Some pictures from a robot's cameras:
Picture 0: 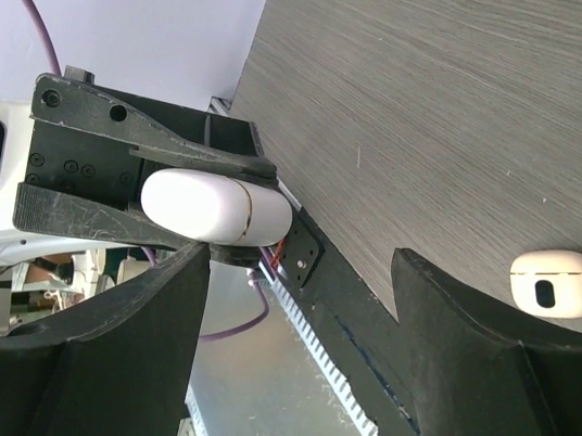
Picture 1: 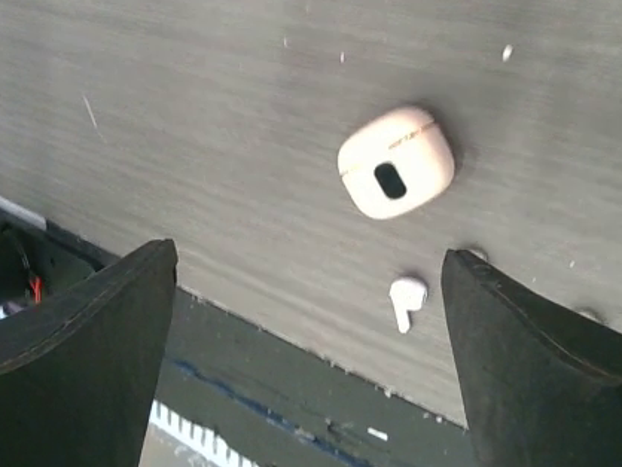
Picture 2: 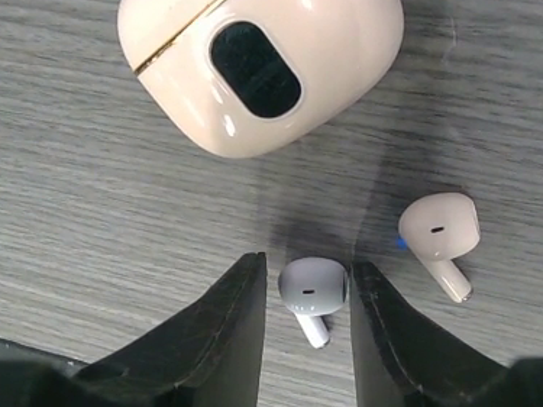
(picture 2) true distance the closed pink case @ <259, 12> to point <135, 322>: 121 mm
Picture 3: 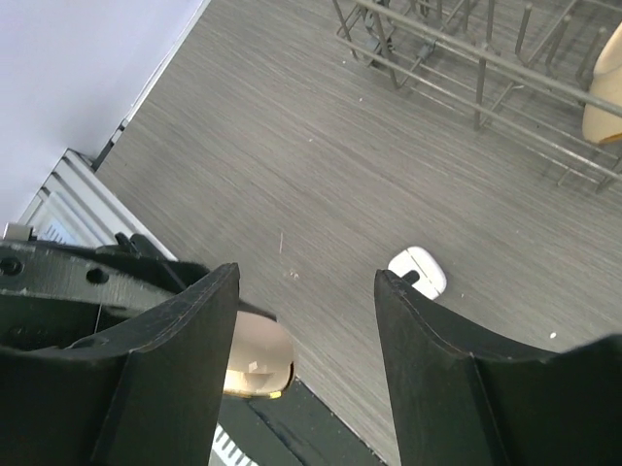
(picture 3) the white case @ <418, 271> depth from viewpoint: 355 mm
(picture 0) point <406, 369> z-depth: 397 mm
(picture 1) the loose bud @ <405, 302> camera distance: 291 mm
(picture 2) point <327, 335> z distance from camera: 160 mm
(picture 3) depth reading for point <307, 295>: 414 mm
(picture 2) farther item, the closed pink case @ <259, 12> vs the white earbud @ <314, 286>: the white earbud
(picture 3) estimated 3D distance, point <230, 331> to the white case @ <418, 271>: 255 mm
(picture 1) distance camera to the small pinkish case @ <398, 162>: 256 mm
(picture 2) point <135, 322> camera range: 186 mm
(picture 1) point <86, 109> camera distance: 391 mm
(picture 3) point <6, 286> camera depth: 156 mm
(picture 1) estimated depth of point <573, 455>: 75 mm
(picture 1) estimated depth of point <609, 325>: 253 mm
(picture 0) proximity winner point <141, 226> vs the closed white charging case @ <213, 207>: the closed white charging case @ <213, 207>
